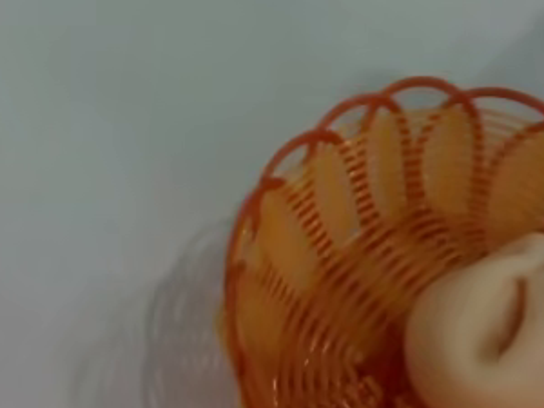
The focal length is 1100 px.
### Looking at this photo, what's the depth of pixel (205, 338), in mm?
The camera is 389 mm from pixel (205, 338).

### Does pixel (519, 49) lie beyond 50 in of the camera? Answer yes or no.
no

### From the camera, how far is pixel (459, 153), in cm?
Approximately 41.6 cm.

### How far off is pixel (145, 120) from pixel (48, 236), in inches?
Roughly 2.8 in.

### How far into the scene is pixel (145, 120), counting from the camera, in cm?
Its depth is about 44.6 cm.

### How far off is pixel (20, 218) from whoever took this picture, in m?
About 0.405 m.

